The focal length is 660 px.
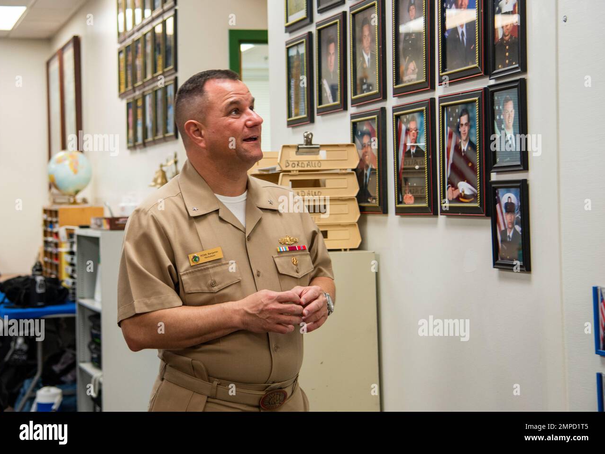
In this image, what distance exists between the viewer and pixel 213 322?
5.54 ft

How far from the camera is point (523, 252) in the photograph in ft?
7.05

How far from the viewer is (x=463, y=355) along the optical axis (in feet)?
8.12

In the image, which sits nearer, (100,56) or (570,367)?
(570,367)

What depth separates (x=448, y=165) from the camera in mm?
2514

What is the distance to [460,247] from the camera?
248 centimetres

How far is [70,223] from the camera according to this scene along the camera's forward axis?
6.93 metres

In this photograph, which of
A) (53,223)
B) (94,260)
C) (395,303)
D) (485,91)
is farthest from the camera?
(53,223)

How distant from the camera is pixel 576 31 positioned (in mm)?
1948

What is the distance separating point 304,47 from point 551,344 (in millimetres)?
2102

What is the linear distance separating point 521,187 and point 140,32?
16.4 feet

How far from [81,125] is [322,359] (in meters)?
6.23

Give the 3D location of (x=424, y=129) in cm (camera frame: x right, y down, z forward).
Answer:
(49, -39, 264)

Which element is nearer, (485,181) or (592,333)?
(592,333)

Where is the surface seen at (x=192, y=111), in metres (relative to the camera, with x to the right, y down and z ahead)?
(-0.31, -0.33, 1.88)

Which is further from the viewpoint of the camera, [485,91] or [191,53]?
[191,53]

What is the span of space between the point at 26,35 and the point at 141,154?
4307mm

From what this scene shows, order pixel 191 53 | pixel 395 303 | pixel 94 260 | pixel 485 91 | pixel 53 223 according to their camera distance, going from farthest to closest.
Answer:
pixel 53 223 > pixel 191 53 > pixel 94 260 > pixel 395 303 > pixel 485 91

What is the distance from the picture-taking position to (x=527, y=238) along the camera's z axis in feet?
7.01

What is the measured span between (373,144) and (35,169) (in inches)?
307

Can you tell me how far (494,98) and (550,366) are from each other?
0.91m

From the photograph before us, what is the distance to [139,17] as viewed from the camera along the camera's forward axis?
20.6ft
